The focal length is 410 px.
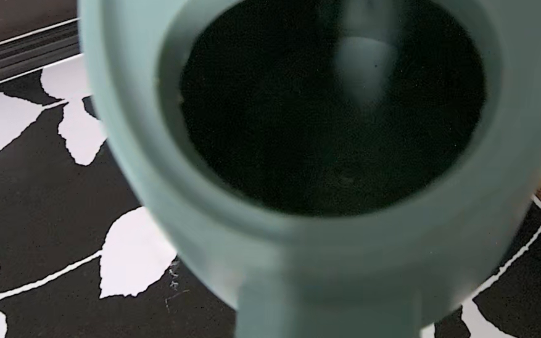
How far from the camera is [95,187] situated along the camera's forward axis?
19.11 inches

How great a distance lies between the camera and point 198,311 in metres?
0.414

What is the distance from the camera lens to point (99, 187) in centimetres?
48.5

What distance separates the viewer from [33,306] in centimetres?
42.7

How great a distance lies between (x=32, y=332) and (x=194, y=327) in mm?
138

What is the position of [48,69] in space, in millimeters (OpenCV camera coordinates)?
(-282, -125, 575)

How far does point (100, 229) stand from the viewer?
46.0 centimetres

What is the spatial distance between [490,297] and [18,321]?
0.431 m

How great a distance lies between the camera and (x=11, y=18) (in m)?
0.544

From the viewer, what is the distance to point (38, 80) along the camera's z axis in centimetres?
56.6

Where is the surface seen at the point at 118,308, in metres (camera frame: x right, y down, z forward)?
(-0.133, 0.114, 0.420)

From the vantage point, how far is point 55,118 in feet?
1.754

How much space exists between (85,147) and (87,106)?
59mm

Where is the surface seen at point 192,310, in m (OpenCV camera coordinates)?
(-0.067, 0.117, 0.414)

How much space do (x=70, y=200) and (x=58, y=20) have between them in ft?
0.786

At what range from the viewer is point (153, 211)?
66 mm
